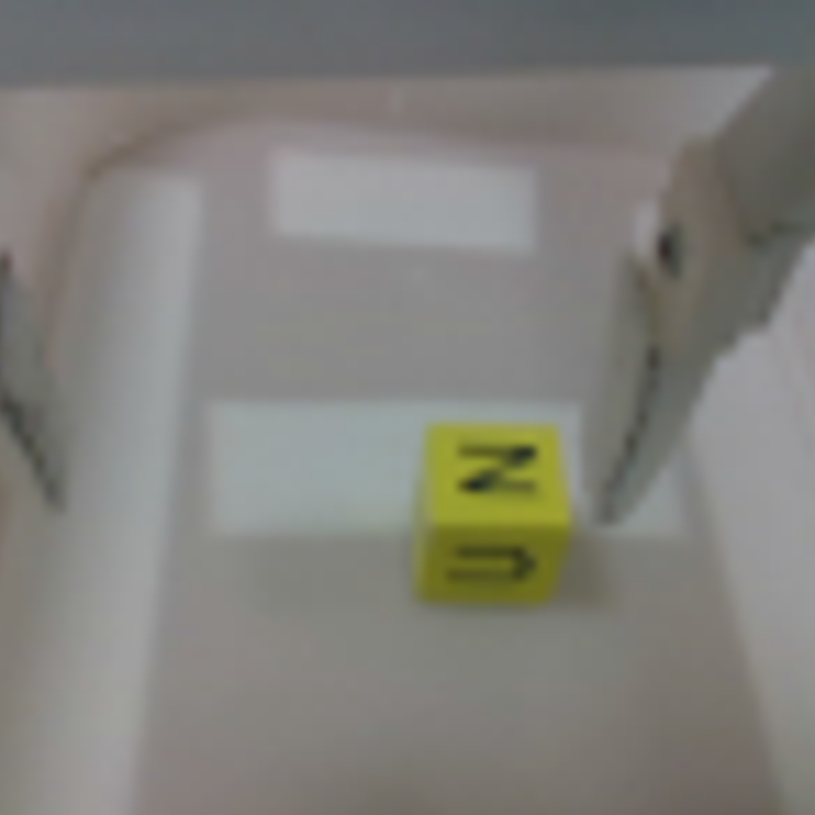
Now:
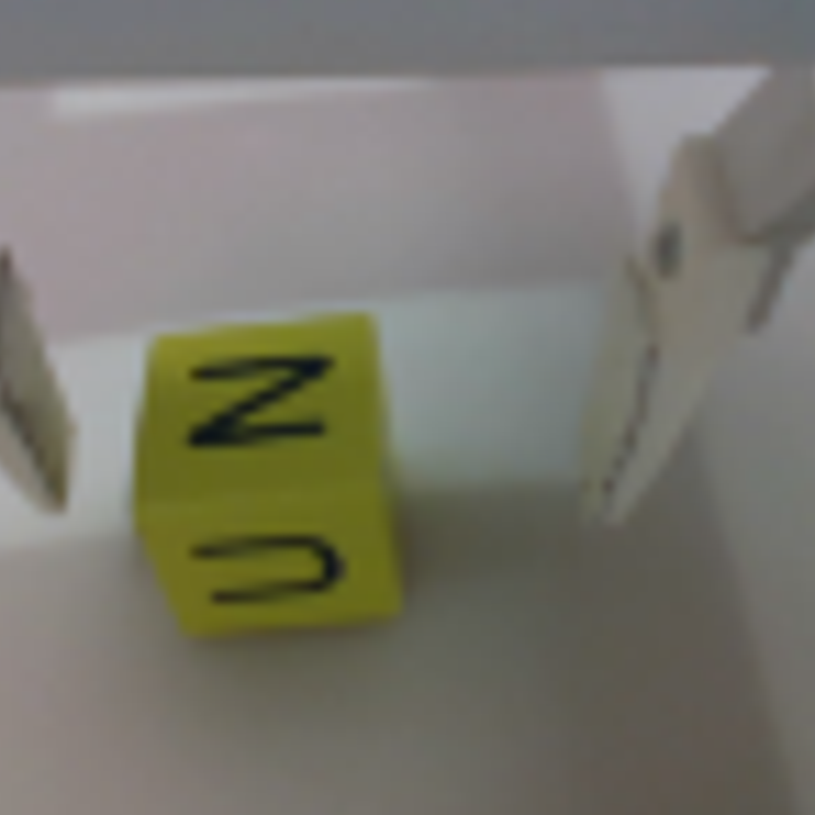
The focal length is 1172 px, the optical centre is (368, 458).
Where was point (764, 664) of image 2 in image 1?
[747, 650]
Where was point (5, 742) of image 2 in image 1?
[311, 650]
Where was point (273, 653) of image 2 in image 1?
[466, 616]
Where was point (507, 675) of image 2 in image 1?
[604, 642]
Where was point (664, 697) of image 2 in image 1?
[692, 663]
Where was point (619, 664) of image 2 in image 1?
[667, 642]
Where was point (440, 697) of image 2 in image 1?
[567, 651]
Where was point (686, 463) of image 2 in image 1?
[703, 531]
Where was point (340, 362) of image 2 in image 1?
[540, 453]
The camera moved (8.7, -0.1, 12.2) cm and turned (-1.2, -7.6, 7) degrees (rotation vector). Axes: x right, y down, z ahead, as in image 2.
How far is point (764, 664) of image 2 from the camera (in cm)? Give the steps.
In image 1: (747, 650)
Lens distortion: small
With the camera's turn undone = (747, 650) rotated by (1.2, 7.6, -7) degrees = (946, 575)
Shift in x = 946 - 764 = 182 px
Pixels from centre = 946 - 368 = 578 px
Depth = (focal length * move right - pixels from centre * move ahead) / shift = (1172 * 8.7 - 578 * 12.2) / 182 = (10196.4 - 7051.6) / 182 = 3144.8 / 182 = 17.3 cm
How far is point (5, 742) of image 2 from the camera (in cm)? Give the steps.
In image 1: (311, 650)
Lens distortion: small
With the camera's turn undone = (311, 650) rotated by (1.2, 7.6, -7) degrees = (489, 622)
Shift in x = 489 - 5 = 484 px
Pixels from centre = 489 - 368 = 121 px
Depth = (focal length * move right - pixels from centre * move ahead) / shift = (1172 * 8.7 - 121 * 12.2) / 484 = (10196.4 - 1476.2) / 484 = 8720.2 / 484 = 18.0 cm
